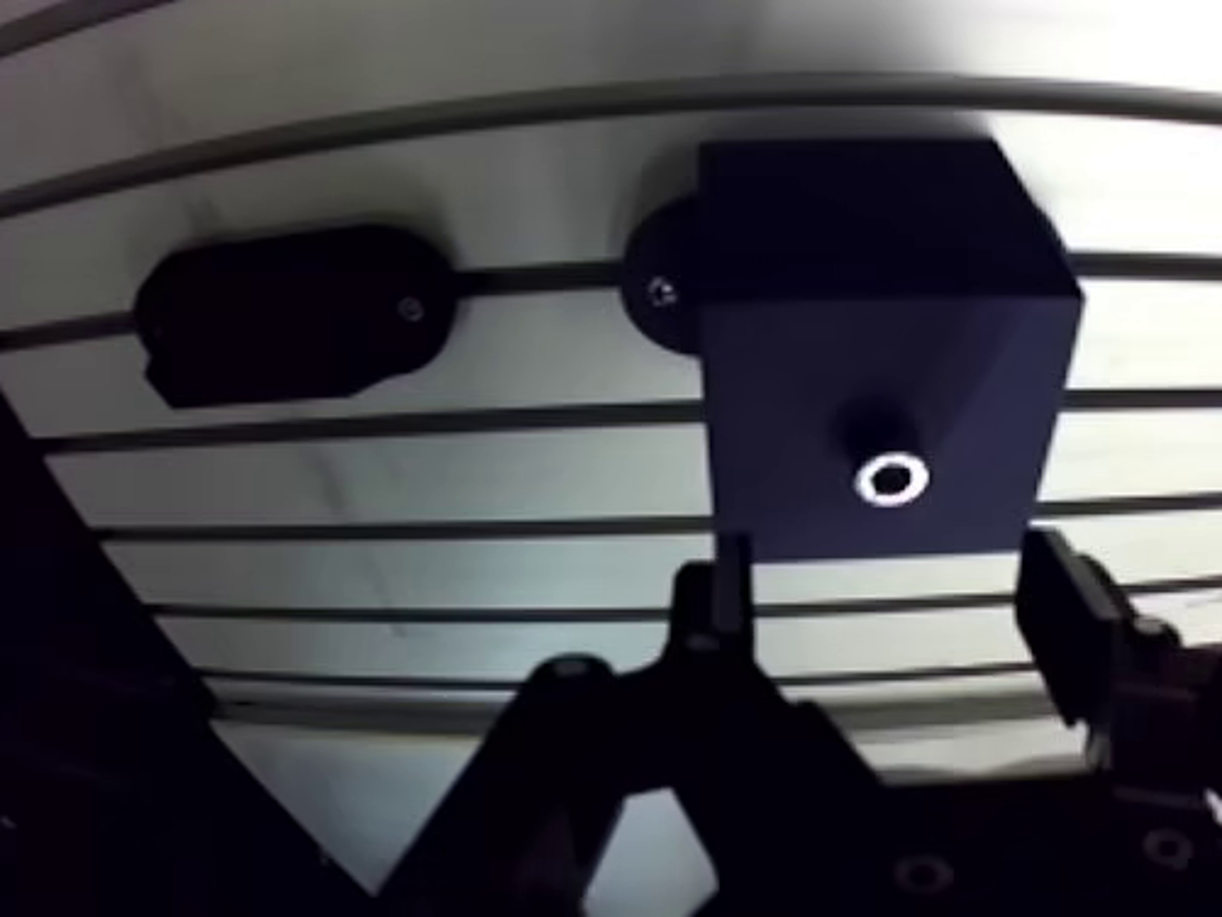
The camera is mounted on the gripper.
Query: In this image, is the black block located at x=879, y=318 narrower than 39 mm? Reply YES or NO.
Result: NO
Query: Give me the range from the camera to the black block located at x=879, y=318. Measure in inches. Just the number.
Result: 6.8
